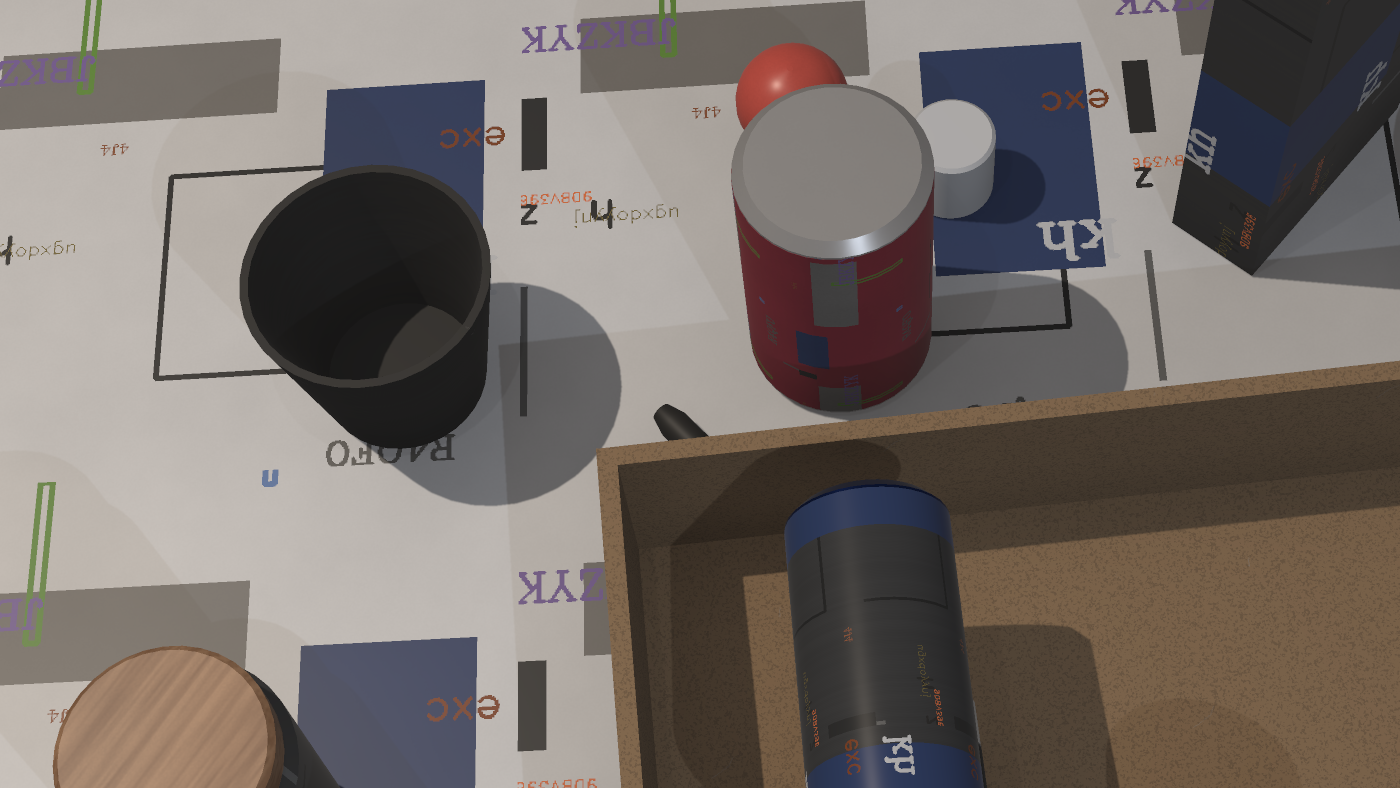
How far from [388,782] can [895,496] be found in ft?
0.69

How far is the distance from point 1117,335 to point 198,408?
33.9cm

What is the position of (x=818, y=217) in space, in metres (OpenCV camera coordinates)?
(0.038, -0.056, 0.799)

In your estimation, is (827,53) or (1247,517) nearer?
(1247,517)

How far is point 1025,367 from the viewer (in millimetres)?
906

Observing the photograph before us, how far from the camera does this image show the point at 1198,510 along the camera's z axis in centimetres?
87.4

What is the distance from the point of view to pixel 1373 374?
81.3 cm

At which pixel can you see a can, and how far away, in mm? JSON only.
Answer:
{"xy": [836, 245], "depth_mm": 796}

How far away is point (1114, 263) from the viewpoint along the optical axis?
3.026 ft

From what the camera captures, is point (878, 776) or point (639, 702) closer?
point (878, 776)

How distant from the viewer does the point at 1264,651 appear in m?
0.85

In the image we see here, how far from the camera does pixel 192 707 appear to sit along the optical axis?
73.6cm

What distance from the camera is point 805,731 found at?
29.71 inches

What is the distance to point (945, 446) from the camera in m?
0.83

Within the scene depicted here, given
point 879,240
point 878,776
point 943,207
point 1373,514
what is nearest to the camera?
point 878,776

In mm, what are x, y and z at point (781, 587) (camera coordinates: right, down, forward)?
(28, 68, 872)

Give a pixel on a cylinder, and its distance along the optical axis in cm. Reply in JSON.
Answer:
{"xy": [959, 155], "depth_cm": 90.7}

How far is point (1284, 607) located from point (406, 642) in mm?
304

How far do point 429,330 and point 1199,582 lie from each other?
0.29 meters
